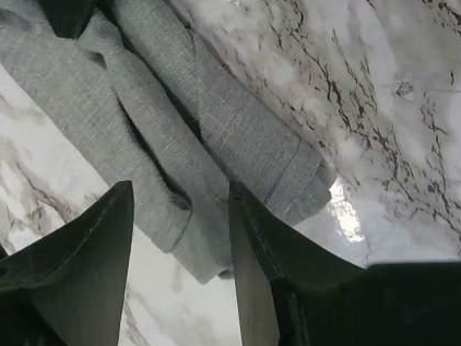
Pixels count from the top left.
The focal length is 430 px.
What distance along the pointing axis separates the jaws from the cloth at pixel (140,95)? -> 45 mm
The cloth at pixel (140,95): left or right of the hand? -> Left
